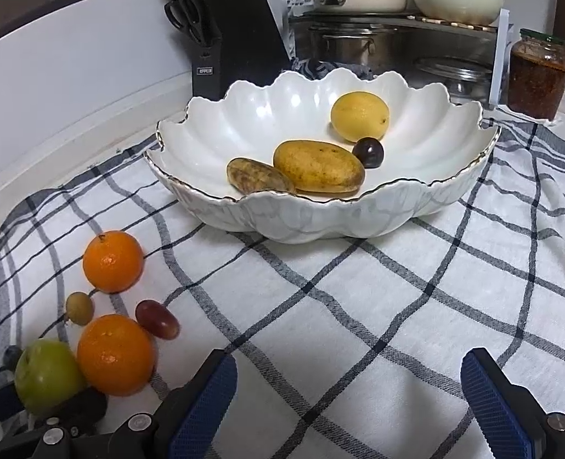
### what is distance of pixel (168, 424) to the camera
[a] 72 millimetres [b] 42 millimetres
[a] 72 millimetres

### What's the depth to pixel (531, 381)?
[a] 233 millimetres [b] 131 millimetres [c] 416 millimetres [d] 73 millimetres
[b] 131 millimetres

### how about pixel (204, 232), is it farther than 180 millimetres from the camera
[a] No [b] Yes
[b] Yes

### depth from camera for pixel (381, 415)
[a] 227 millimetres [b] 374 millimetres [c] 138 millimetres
[c] 138 millimetres

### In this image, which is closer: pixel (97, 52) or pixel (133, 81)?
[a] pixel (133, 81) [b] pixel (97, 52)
[b] pixel (97, 52)

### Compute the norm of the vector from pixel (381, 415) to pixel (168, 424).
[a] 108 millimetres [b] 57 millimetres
[a] 108 millimetres

